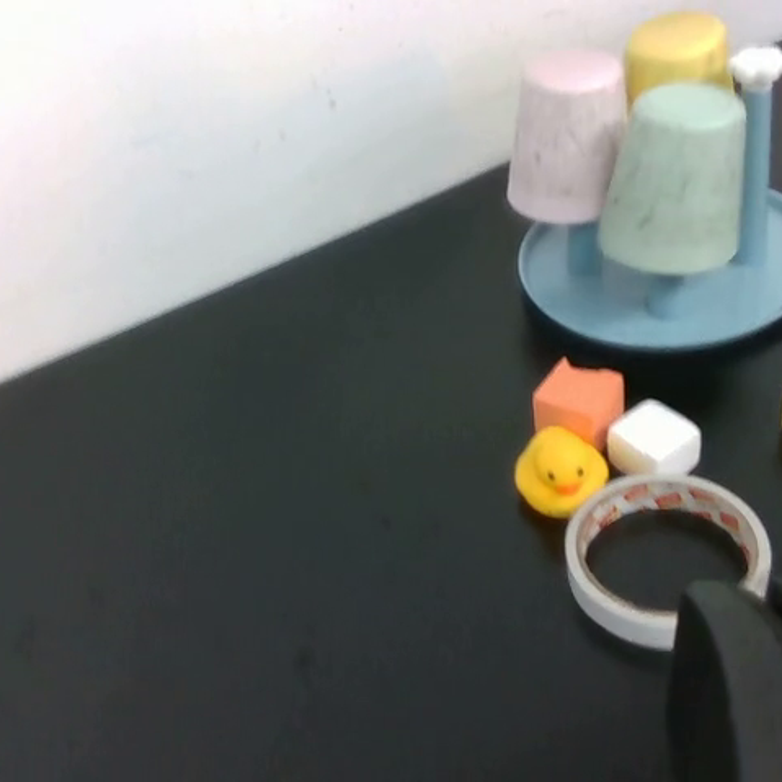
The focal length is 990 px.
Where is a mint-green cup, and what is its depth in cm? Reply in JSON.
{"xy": [670, 222], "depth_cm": 55.2}
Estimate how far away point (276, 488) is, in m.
0.585
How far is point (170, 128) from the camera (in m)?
0.681
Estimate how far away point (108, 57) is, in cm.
63.6
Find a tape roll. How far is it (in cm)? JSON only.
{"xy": [648, 627], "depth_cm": 46.6}
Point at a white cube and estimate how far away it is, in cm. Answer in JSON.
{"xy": [652, 439], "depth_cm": 52.9}
